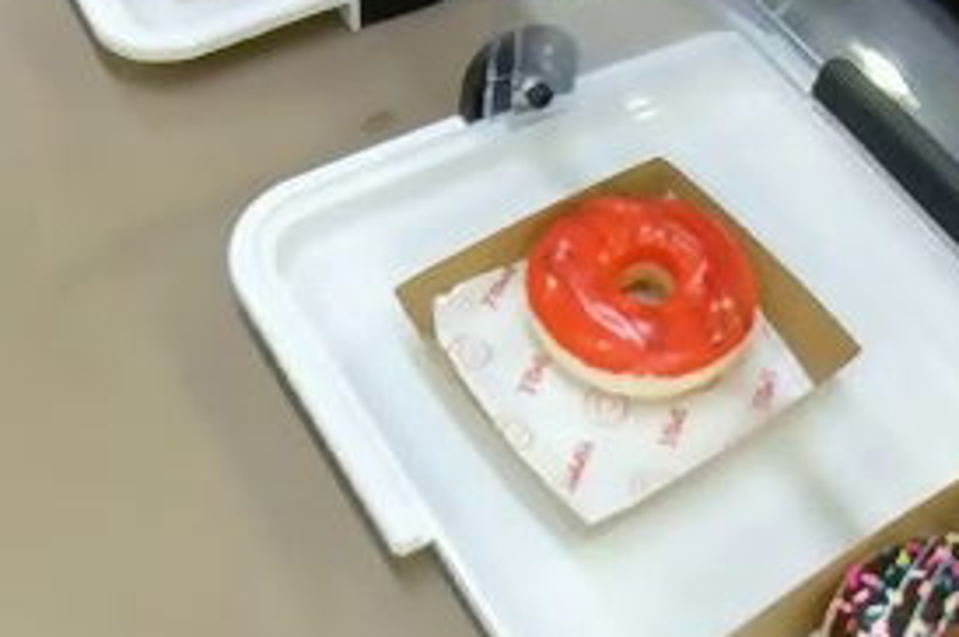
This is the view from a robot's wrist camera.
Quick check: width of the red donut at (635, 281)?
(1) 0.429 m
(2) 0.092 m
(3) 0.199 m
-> 2
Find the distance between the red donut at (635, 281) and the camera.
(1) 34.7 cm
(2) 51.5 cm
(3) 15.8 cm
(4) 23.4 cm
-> 2
